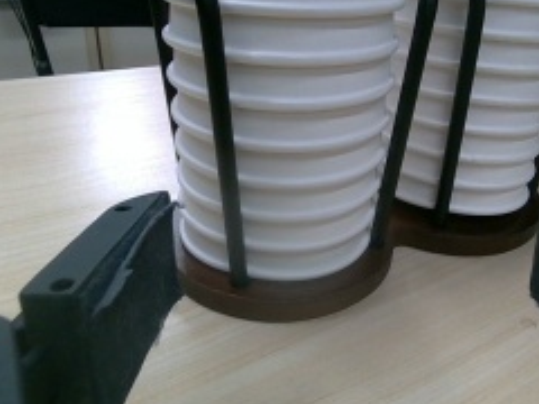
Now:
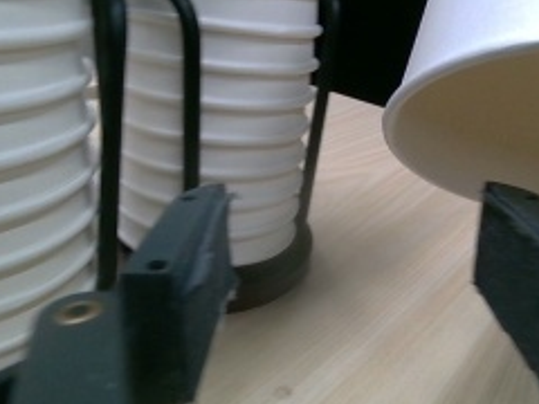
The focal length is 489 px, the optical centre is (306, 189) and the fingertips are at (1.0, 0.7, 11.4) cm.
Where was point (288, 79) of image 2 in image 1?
out of view
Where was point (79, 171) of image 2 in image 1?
[381, 118]
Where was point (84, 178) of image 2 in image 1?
[383, 124]
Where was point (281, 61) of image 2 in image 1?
out of view
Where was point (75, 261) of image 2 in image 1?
[366, 192]
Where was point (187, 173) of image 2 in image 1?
[452, 129]
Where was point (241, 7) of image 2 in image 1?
out of view
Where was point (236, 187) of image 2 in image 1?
[491, 143]
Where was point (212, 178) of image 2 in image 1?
[471, 133]
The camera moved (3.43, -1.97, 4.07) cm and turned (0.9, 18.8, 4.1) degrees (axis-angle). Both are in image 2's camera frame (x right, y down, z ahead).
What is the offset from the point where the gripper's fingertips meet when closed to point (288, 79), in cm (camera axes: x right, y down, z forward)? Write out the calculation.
In image 1: out of view, so can't triangulate
Depth by eye ≈ 18.9 cm
Right of the camera = (x - centre x) * depth / focal length = (288 - 306) * 18.9 / 489 = -0.7 cm
Down from the camera = (y - centre y) * depth / focal length = (79 - 189) * 18.9 / 489 = -4.3 cm
Offset = (right, down, depth) - fingertips = (-0.7, -4.3, 18.9) - (1.0, 0.7, 11.4) = (-1.7, -5.0, 7.5) cm
Is that point where the fingertips would close? no
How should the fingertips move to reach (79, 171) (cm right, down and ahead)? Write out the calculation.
In image 1: (381, 118)
Lens distortion: small
Corrected for the turn = (381, 118) rotated by (-0.9, -18.8, -4.1) degrees = (214, 126)
Parallax in x = 214 - 79 = 135 px
Pixels from centre = 214 - 306 = -92 px
Depth = (focal length * move right - pixels from centre * move ahead) / parallax = (489 * 3.43 - (-92) * 4.07) / 135 = (1677.27 - (-374.44)) / 135 = 2051.71 / 135 = 15.2 cm
Right of the camera = (x - centre x) * depth / focal length = (79 - 306) * 15.2 / 489 = -7.1 cm
Down from the camera = (y - centre y) * depth / focal length = (171 - 189) * 15.2 / 489 = -0.6 cm
Offset = (right, down, depth) - fingertips = (-7.1, -0.6, 15.2) - (1.0, 0.7, 11.4) = (-8.1, -1.3, 3.8) cm
Is that point where the fingertips would close? no
